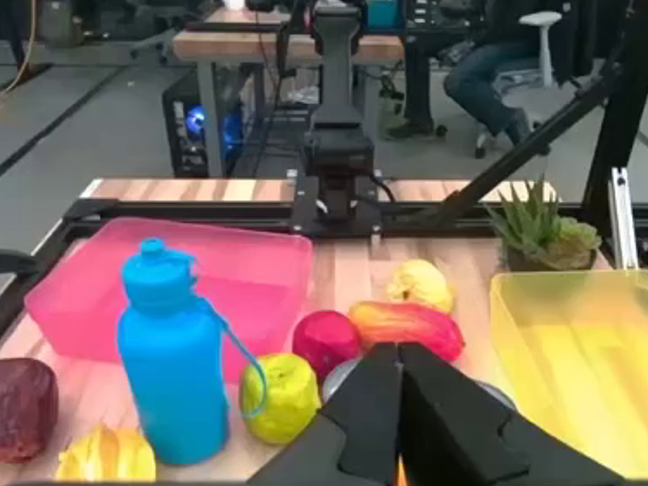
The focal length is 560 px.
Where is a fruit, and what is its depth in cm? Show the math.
Location: (9, 393)
Endpoints: (9, 358), (9, 460)
Apparent size = 460 - 358 = 102 px
Actual size: about 8.3 cm
Depth = focal length * actual size / apparent size = 560 * 8.3 / 102 = 45.6 cm
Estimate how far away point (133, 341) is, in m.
0.400
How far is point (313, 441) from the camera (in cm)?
6.6
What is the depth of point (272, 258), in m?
0.676
